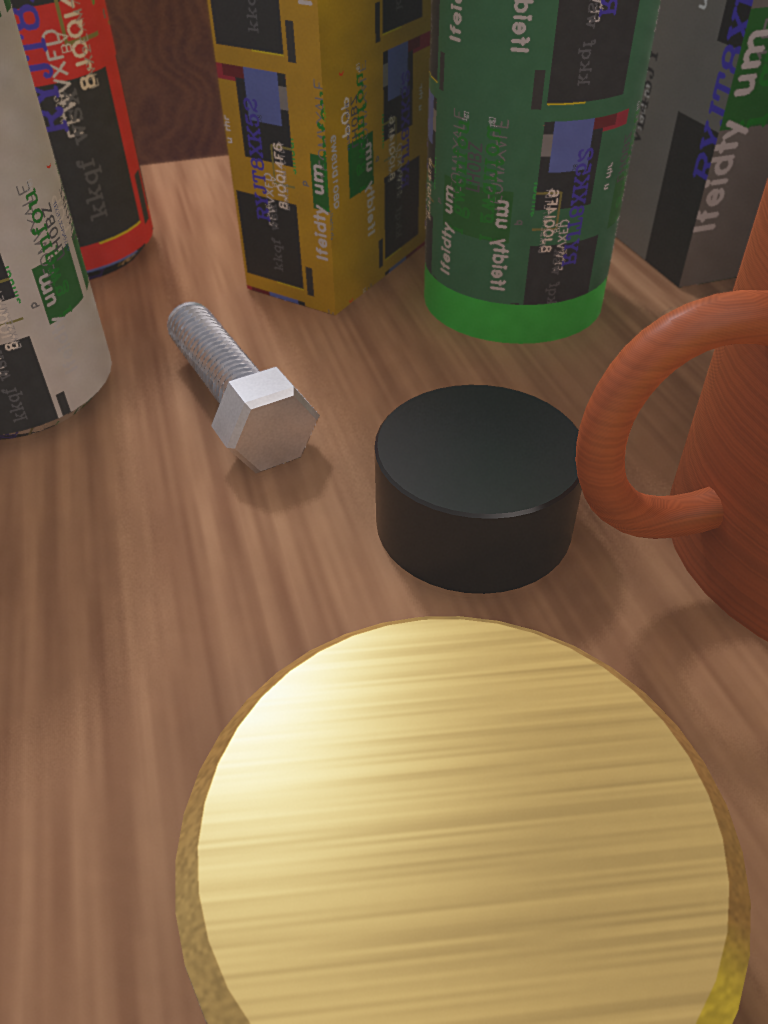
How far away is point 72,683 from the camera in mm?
181

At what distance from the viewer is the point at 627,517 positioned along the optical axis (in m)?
0.177

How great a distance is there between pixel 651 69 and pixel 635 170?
0.117 ft

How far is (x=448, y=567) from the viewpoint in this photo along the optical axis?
0.194m

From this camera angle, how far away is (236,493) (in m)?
0.227

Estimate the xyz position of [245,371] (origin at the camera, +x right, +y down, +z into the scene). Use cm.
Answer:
(-4.1, -4.1, 23.7)

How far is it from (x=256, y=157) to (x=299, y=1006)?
0.252 metres

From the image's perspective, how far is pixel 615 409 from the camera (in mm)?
156

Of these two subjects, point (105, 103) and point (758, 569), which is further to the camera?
point (105, 103)

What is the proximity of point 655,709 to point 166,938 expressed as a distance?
9.4 cm

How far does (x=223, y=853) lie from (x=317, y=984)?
23mm

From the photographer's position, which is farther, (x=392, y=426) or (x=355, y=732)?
(x=392, y=426)

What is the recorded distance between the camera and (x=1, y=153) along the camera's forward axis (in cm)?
19.8

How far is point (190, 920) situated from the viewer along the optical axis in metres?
0.112

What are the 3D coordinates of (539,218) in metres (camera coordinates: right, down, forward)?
(0.048, -0.091, 0.252)

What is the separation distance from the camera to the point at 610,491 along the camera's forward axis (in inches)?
6.71

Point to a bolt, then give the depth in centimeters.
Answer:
[249, 400], 21.7 centimeters

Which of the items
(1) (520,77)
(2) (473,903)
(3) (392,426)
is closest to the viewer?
(2) (473,903)
